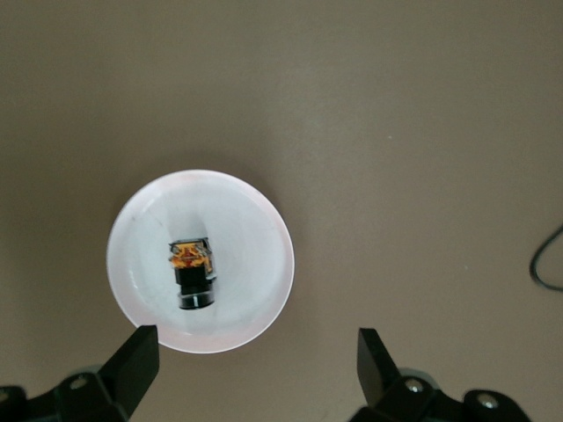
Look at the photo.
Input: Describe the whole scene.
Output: A round white plate sits on a plain brownish surface, with a small black and orange component lying on it. Two black gripper fingers reach in from the bottom edge of the view. Part of a dark cable curves in at the right edge.
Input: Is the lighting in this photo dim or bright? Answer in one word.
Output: Dim
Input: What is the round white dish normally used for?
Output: It is normally used for holding or serving food.
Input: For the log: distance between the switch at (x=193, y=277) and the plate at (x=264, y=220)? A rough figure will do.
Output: 9 cm.
